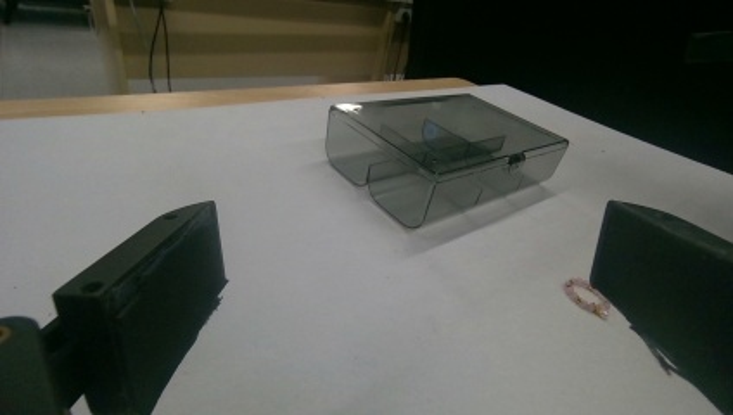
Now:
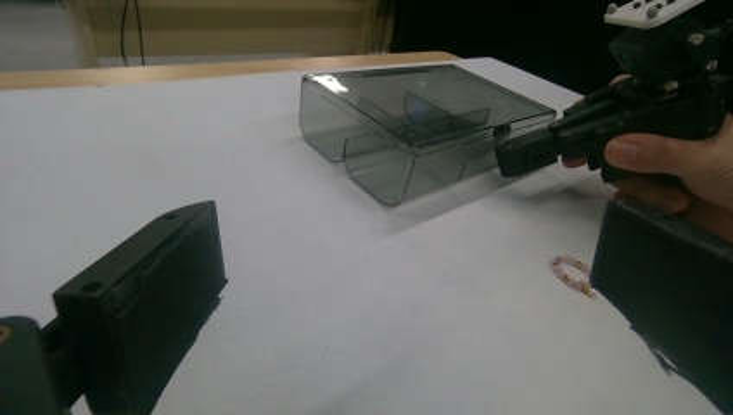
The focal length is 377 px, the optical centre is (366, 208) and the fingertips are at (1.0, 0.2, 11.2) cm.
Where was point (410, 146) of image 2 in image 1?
[431, 173]
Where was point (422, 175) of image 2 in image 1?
[441, 200]
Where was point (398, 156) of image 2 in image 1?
[419, 181]
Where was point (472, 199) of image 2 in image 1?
[488, 223]
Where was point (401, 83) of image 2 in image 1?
[421, 112]
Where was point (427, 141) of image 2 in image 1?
[446, 168]
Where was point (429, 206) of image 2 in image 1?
[448, 229]
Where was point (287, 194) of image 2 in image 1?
[315, 215]
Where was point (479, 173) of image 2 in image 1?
[495, 199]
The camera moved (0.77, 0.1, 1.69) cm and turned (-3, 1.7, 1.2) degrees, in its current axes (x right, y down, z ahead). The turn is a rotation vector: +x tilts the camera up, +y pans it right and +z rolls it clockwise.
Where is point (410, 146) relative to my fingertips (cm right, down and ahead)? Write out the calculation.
Match in image 1: (431, 173)
Lens distortion: small
With the camera's turn undone = (431, 173) rotated by (3, -1.7, -1.2) degrees = (419, 152)
Parallax in x = 419 - 410 = 9 px, too small to triangulate
Estimated depth ≈ 21.7 cm
Right of the camera = (x - centre x) · depth / focal length = (410 - 366) · 21.7 / 377 = 2.5 cm
Down from the camera = (y - centre y) · depth / focal length = (146 - 208) · 21.7 / 377 = -3.6 cm
From the fingertips = (right, down, depth) - fingertips = (2.5, -3.6, 21.7) - (1.0, 0.2, 11.2) = (1.5, -3.8, 10.5) cm
Between the fingers? no
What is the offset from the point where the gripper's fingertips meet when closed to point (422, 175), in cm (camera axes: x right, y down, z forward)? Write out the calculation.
Match in image 1: (441, 200)
Lens distortion: small
With the camera's turn undone = (441, 200) rotated by (3, -1.7, -1.2) degrees = (429, 179)
Parallax in x = 429 - 422 = 7 px, too small to triangulate
Estimated depth ≈ 24.0 cm
Right of the camera = (x - centre x) · depth / focal length = (422 - 366) · 24.0 / 377 = 3.6 cm
Down from the camera = (y - centre y) · depth / focal length = (175 - 208) · 24.0 / 377 = -2.1 cm
From the fingertips = (right, down, depth) - fingertips = (3.6, -2.1, 24.0) - (1.0, 0.2, 11.2) = (2.6, -2.3, 12.8) cm
Between the fingers? no
